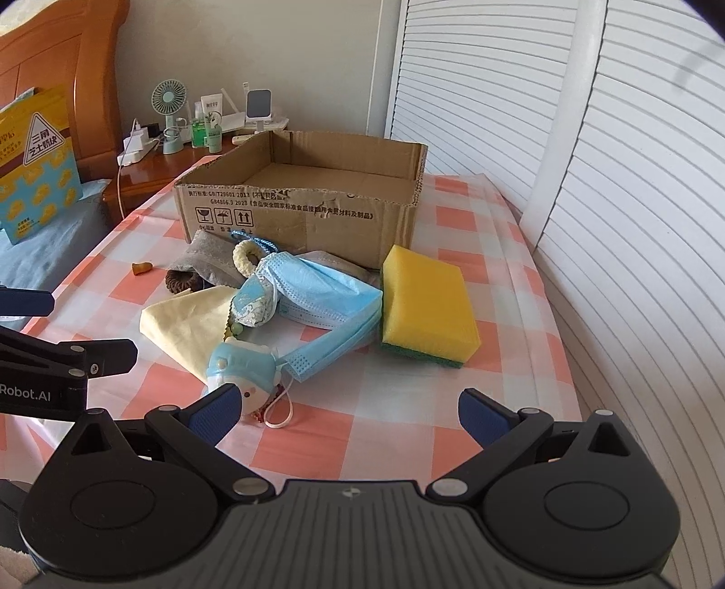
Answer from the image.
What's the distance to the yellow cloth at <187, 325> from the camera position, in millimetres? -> 245 mm
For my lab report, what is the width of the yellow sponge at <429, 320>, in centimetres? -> 7 cm
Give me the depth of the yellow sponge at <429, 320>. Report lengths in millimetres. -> 229 mm
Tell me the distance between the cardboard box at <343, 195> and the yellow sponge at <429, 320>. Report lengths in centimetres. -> 13 cm
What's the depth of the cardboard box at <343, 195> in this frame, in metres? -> 0.27 m
